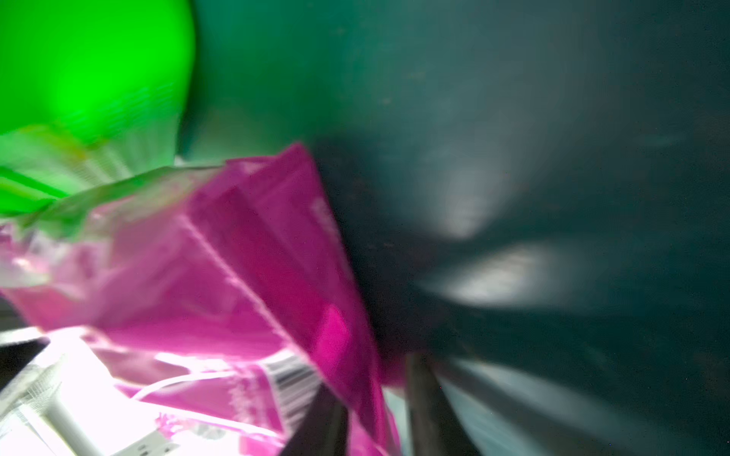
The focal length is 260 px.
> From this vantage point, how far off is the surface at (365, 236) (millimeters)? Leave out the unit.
92
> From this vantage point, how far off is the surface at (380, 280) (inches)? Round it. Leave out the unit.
4
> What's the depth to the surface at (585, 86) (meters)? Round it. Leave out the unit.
0.04
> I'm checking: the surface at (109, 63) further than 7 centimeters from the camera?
Yes
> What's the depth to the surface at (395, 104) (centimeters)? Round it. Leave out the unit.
6
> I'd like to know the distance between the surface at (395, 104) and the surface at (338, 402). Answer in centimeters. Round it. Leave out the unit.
8
